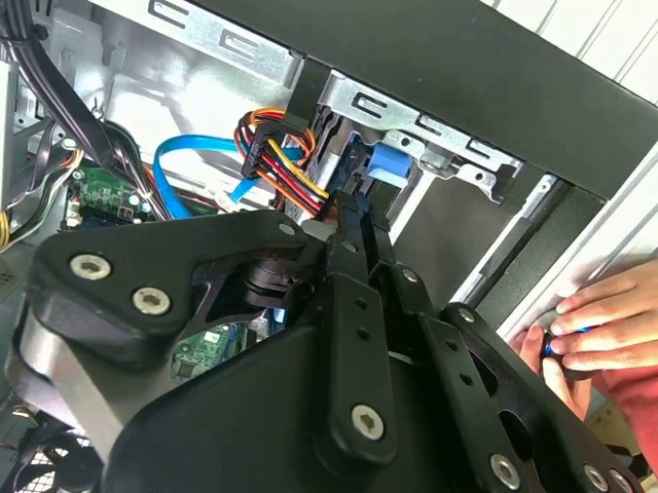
how far away is the point at <387, 430> from the camera in this shot
In millimetres, please. No need to be exact. Tell me briefly.
Looks like 64 mm.
Please report the distance between the lens and the point at <23, 46>. In millimetres, please. No need to be exact. Answer in a sentence.
I'd say 154 mm.
Could you tell me how far apart the point at <387, 430> and the point at <382, 365> really are (millimetres)? No need to be exact. Tell me briefly.
About 15 mm apart.
From the camera's point of view, is the point at <624, 227> more than 240 mm away? Write 1 for yes and 0 for no.
1
Distance of the point at <382, 365> from camera < 40 mm? Write 1 for yes and 0 for no.
0
For this image, determine the depth of the point at <358, 43>. In millimetres, please. No need to be exact. Answer in a sentence.
It's about 128 mm away.
